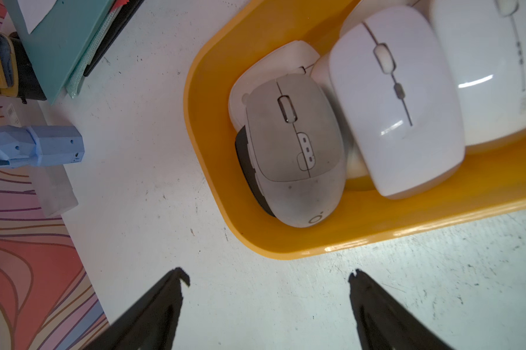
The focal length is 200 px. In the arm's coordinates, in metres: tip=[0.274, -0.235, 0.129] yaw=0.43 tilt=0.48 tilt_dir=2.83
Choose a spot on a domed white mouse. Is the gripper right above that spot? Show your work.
Domed white mouse: pixel (489, 33)
Where the gripper would land: (306, 206)
Error right in the picture ≈ 0.098 m
Error up in the picture ≈ 0.113 m
Picture right, in the arm's axes = (cos(yaw), sin(yaw)) = (cos(0.43), sin(0.43)) = (0.909, 0.417)
Picture up, in the arm's axes = (-sin(yaw), cos(yaw)) = (-0.417, 0.909)
Move = error right × picture right + error up × picture up = 0.098 × (0.909, 0.417) + 0.113 × (-0.417, 0.909) = (0.042, 0.144) m
Goal = tip + move = (0.274, -0.235) + (0.042, 0.144) = (0.316, -0.091) m
Length of the move = √(0.042² + 0.144²) = 0.150 m
Lined up (within 0.02 m)? 0.150 ≥ 0.02, so no
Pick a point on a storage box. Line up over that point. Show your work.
Storage box: pixel (497, 184)
Where the gripper would land: (306, 206)
Error right in the picture ≈ 0.117 m
Error up in the picture ≈ 0.040 m
Picture right, in the arm's axes = (cos(yaw), sin(yaw)) = (cos(0.43), sin(0.43)) = (0.909, 0.417)
Picture up, in the arm's axes = (-sin(yaw), cos(yaw)) = (-0.417, 0.909)
Move = error right × picture right + error up × picture up = 0.117 × (0.909, 0.417) + 0.040 × (-0.417, 0.909) = (0.090, 0.085) m
Goal = tip + move = (0.274, -0.235) + (0.090, 0.085) = (0.364, -0.150) m
Length of the move = √(0.090² + 0.085²) = 0.124 m
Lined up before the move (within 0.02 m)? 0.124 ≥ 0.02, so no
